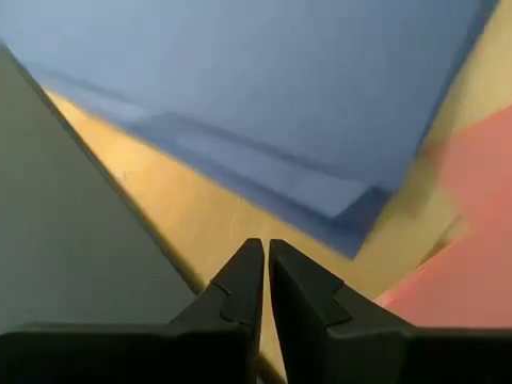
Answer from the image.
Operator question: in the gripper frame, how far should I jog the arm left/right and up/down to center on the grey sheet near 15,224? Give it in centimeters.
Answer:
left: 12.8, then down: 2.4
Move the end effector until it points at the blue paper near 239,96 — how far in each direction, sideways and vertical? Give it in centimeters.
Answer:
left: 0.7, then up: 4.5
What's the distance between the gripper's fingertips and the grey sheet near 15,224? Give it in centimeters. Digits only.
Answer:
15.0
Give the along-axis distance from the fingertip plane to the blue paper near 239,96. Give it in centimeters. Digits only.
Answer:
5.4
